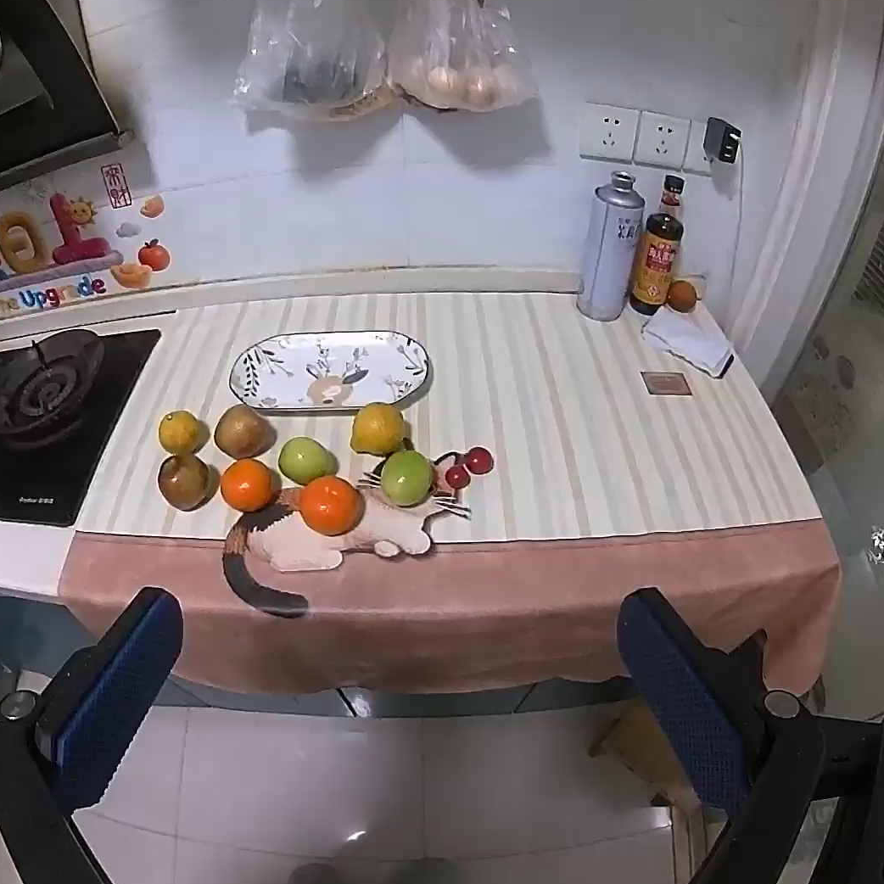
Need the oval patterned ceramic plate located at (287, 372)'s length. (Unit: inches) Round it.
11 inches end to end.

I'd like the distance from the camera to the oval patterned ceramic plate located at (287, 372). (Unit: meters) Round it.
About 0.74 meters from the camera.

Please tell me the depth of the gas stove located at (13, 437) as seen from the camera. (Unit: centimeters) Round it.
Maybe 67 centimeters.

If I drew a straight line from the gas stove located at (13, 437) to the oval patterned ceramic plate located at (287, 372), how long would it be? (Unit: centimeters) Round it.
approx 47 centimeters

